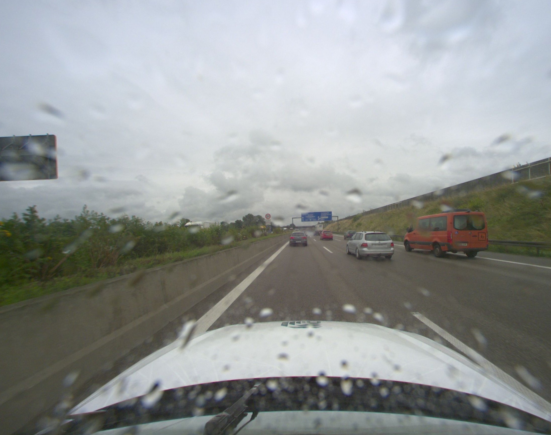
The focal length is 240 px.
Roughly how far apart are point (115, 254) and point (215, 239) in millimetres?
6840

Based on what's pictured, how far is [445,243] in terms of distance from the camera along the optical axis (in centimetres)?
1158

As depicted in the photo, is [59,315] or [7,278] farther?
[7,278]

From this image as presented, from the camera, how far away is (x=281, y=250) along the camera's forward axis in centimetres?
1869

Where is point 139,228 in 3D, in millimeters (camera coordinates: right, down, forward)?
(-3545, 292, 6789)

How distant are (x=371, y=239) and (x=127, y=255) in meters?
8.95

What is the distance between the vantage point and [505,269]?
315 inches

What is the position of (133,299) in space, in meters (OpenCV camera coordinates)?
(-1.96, 1.13, 3.55)

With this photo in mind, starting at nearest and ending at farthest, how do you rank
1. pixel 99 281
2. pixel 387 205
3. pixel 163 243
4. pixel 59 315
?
pixel 59 315 → pixel 99 281 → pixel 163 243 → pixel 387 205

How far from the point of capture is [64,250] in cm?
461

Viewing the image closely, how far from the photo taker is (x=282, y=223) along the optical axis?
3410 cm

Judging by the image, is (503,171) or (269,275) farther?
(503,171)

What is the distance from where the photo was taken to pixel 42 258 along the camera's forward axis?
14.3 feet

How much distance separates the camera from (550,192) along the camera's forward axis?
18538mm

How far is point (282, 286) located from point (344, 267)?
3.80 m

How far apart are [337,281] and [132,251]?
549 cm

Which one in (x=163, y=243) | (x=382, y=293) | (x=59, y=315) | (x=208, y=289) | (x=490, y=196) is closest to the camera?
(x=59, y=315)

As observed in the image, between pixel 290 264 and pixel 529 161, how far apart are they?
39.1 meters

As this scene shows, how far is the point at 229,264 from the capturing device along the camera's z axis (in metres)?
7.97

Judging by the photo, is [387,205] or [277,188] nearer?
[277,188]

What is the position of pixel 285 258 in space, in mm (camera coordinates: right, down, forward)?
(609, 2235, 13439)

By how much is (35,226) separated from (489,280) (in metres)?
10.3

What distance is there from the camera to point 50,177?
58.9 ft
